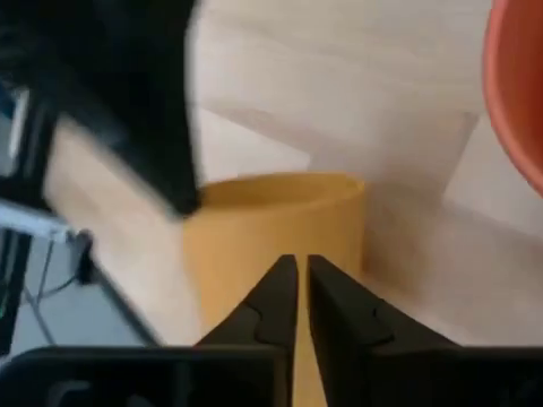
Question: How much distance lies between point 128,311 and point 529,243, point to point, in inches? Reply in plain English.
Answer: Measured point to point, point 128,311 and point 529,243 are 12.9in apart.

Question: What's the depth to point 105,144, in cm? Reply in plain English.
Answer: Measured from the camera, point 105,144 is 11.1cm away.

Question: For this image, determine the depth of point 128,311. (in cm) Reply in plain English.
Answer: In camera coordinates, point 128,311 has a depth of 34.9cm.

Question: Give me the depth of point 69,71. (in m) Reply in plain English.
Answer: The range from the camera to point 69,71 is 0.097m.

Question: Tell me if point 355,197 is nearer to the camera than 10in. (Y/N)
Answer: Y.

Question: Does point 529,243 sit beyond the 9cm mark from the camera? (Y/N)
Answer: Y.

